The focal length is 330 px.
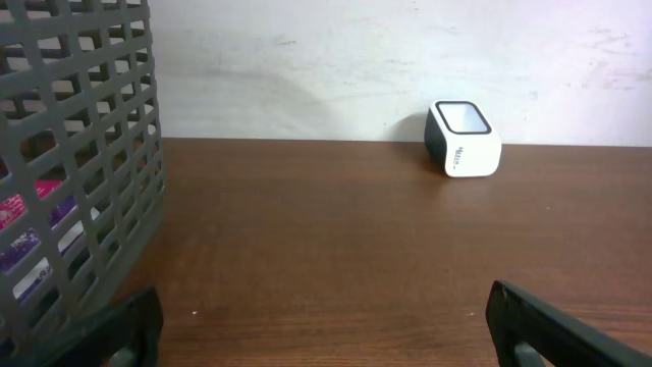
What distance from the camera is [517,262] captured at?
355 millimetres

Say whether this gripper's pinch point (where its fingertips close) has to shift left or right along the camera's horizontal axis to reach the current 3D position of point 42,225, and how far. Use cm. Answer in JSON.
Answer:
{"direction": "left", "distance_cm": 15.9}

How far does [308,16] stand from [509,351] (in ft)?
1.782

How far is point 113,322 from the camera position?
0.247 ft

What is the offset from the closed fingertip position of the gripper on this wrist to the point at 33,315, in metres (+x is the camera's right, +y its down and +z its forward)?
(-0.167, 0.041, 0.092)

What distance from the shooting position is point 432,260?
1.161 ft

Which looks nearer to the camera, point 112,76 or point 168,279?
point 112,76

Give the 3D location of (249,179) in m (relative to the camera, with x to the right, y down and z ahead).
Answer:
(-0.115, -0.007, 0.489)

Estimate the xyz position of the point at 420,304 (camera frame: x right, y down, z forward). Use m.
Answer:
(0.086, 0.110, 0.304)

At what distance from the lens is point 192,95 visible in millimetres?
587

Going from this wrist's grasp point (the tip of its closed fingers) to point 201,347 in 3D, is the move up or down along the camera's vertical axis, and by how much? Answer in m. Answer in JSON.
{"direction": "down", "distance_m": 0.096}

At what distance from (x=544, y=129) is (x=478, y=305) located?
1.580ft

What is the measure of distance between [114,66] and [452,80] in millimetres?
515

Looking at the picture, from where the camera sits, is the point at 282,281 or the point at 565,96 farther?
the point at 565,96

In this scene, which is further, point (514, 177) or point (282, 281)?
point (514, 177)

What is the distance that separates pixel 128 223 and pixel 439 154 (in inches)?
17.20

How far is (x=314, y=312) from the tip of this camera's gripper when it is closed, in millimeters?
213

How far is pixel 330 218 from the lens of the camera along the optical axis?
0.414 metres

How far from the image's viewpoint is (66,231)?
0.206 metres

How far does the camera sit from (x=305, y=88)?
58.3 centimetres

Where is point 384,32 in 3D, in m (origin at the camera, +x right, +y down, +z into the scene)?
(0.094, -0.248, 0.537)

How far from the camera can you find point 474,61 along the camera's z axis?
563mm

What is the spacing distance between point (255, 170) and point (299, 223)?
0.153 metres

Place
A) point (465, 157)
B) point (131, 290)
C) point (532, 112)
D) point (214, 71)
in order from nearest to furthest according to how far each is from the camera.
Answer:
point (131, 290), point (465, 157), point (214, 71), point (532, 112)

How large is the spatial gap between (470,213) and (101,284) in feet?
1.332

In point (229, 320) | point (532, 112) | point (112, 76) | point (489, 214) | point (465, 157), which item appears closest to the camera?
point (112, 76)

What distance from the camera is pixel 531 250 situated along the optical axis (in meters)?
0.372
